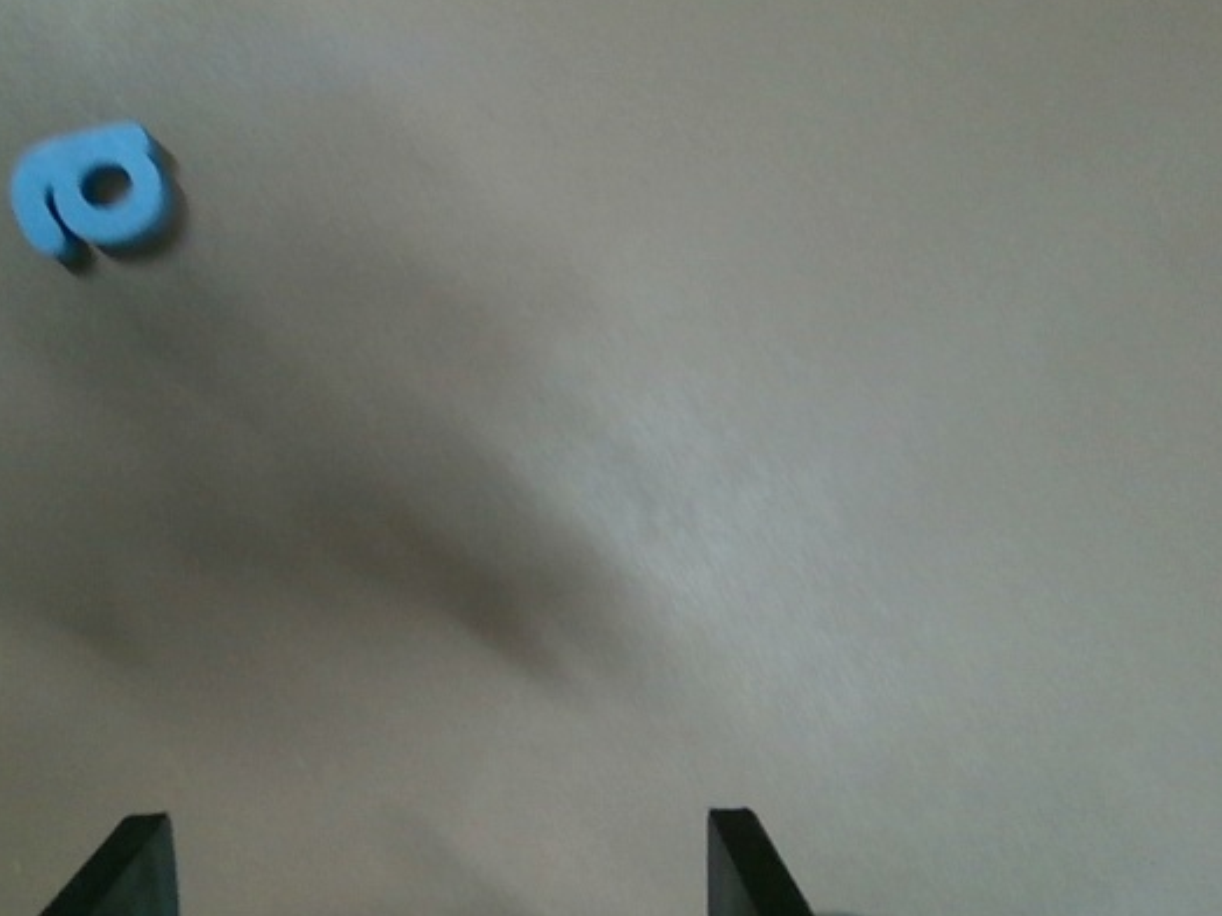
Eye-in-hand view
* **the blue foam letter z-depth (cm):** 20.0
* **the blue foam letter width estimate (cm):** 3.4
